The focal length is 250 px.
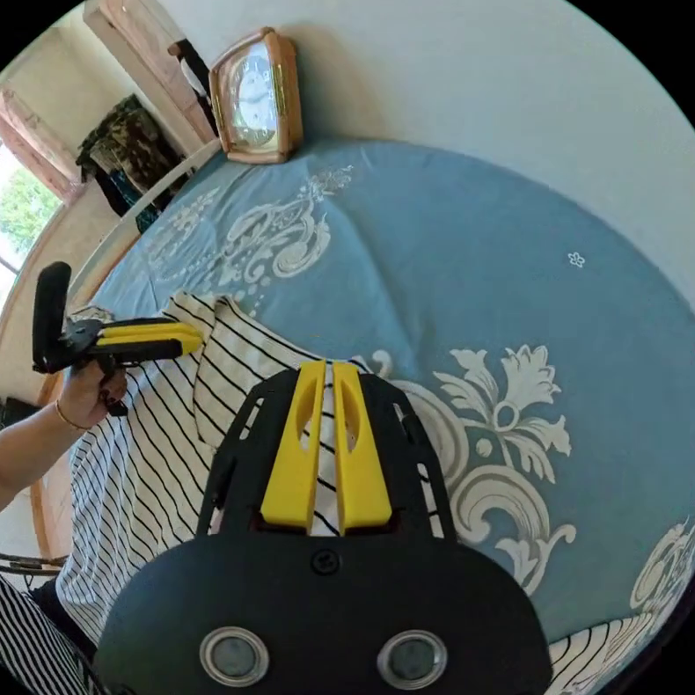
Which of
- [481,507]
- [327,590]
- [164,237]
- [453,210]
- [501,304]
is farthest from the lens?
[164,237]

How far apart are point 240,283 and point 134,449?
0.315 m

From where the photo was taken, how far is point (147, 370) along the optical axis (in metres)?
0.330

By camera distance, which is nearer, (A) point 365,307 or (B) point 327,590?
(B) point 327,590

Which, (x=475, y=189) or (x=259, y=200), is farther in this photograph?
(x=259, y=200)

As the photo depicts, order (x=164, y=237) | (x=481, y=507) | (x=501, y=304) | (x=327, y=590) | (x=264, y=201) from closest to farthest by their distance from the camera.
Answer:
(x=327, y=590) < (x=481, y=507) < (x=501, y=304) < (x=264, y=201) < (x=164, y=237)

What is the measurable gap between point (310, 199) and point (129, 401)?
19.09 inches

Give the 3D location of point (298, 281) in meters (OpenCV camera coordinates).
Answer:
(-0.066, -0.092, 0.330)

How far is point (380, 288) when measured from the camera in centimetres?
28.7

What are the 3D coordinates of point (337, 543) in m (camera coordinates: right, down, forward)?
(-0.001, 0.044, 0.045)

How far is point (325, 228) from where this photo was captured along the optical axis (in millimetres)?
364

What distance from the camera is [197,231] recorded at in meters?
0.512

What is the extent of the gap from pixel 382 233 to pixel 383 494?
33.4 cm

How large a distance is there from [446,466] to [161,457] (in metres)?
0.345

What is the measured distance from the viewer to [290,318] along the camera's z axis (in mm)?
304

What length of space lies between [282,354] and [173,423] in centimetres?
18.5

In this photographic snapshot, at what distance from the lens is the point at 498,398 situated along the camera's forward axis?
8.05 inches

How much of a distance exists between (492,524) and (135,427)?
0.476 meters

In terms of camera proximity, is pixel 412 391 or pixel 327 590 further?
pixel 412 391

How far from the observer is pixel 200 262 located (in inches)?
17.22

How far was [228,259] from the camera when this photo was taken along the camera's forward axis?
40.7 cm

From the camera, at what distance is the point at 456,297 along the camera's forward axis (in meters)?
0.258

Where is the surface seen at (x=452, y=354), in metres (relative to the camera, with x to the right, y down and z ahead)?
(0.103, 0.006, 0.233)
